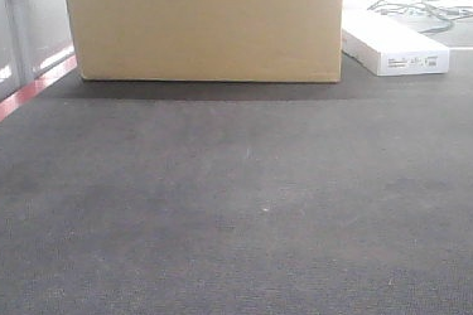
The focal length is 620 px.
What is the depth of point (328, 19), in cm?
106.6
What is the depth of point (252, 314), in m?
0.441
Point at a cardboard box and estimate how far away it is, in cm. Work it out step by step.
Position in the image: (163, 6)
Edge pixels: (68, 9), (339, 9)
Apparent size = 339 - 68 = 271 px
Real size ≈ 45.1 cm
Distance from the camera = focal length * real size / apparent size = 620 * 45.1 / 271 = 103.2 cm
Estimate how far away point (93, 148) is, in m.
0.776
